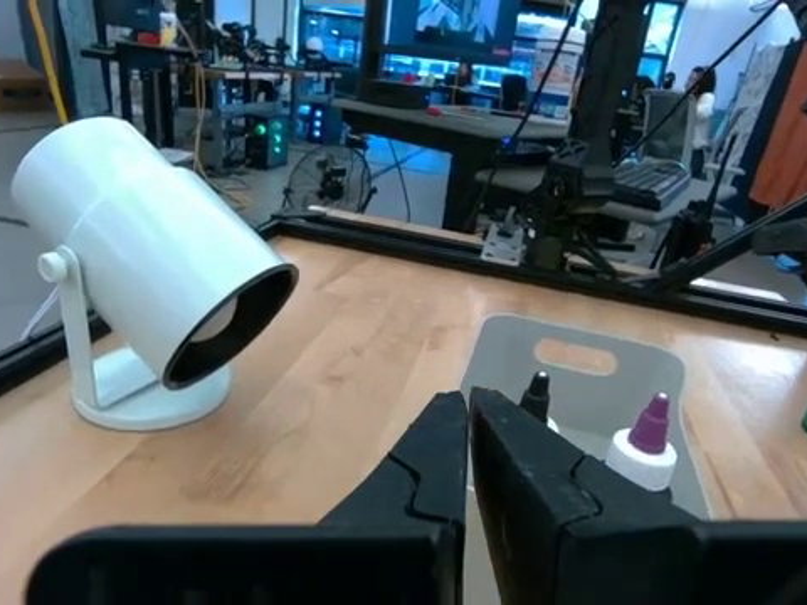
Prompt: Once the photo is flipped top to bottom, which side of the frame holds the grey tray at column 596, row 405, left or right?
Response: right

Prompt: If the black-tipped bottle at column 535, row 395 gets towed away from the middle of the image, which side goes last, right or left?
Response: left

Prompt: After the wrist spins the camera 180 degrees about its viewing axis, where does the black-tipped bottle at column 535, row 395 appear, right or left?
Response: left

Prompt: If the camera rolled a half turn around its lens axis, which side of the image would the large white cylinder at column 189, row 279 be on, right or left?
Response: right

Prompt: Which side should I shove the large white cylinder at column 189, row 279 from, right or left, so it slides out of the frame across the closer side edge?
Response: right

